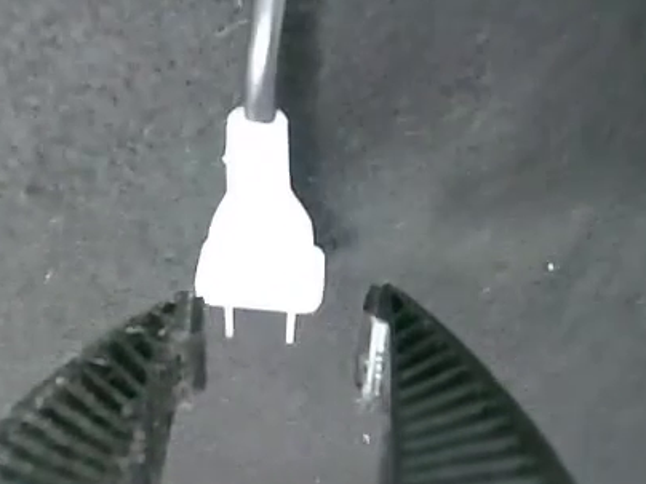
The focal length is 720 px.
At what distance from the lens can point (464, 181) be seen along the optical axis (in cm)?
13.5

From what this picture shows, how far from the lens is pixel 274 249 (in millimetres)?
126

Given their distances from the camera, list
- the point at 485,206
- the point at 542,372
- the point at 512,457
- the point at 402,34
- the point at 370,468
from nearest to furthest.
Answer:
the point at 512,457
the point at 402,34
the point at 485,206
the point at 542,372
the point at 370,468

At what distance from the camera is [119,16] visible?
0.112m

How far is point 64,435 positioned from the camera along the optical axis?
0.094m

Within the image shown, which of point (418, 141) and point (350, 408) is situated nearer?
point (418, 141)

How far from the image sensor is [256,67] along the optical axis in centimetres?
11.0

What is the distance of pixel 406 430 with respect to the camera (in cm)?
9.7

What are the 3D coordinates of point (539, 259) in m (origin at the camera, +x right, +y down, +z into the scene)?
(0.042, 0.003, 0.148)

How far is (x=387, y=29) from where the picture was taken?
0.114 metres

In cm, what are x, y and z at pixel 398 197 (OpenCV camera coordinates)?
(1.4, -0.8, 13.7)

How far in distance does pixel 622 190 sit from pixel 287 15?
0.069 meters

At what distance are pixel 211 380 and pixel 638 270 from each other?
0.096m

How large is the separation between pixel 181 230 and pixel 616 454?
0.126 m

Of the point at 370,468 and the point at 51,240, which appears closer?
the point at 51,240

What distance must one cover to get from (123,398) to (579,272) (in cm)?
9.4

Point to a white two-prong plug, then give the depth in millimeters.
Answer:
[258, 235], 125 millimeters

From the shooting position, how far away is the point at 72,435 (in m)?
0.094
